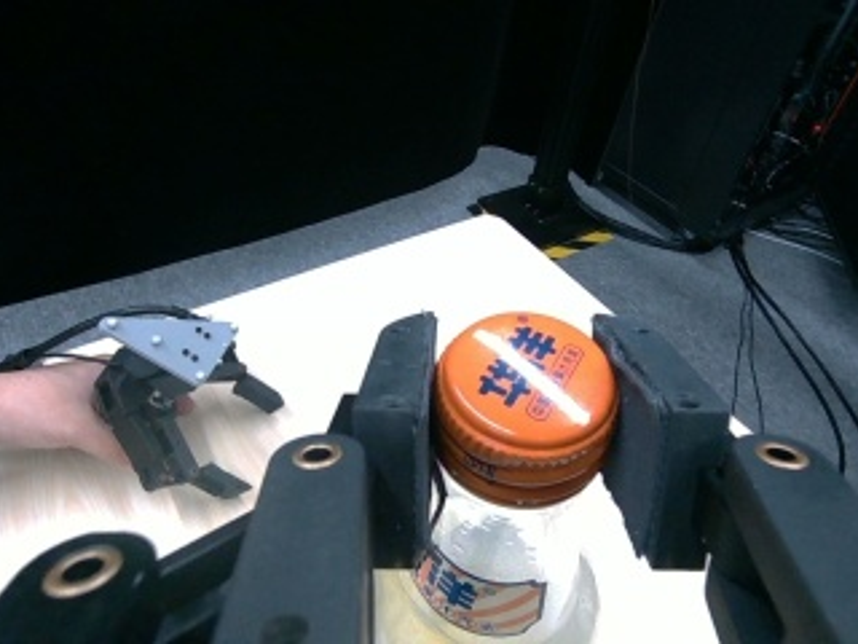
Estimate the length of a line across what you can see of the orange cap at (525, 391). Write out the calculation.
Actual size ≈ 3.0 cm
Edge pixels: (525, 312), (525, 503)
Apparent size = 503 - 312 = 191 px
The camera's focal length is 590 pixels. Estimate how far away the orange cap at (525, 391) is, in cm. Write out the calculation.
Depth = focal length × actual size / apparent size = 590 × 3.0 / 191 = 9.3 cm
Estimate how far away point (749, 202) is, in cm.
186.5
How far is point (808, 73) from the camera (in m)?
1.701
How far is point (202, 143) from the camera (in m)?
1.138
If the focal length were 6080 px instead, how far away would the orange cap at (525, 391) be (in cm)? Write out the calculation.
Depth = focal length × actual size / apparent size = 6080 × 3.0 / 191 = 95.5 cm
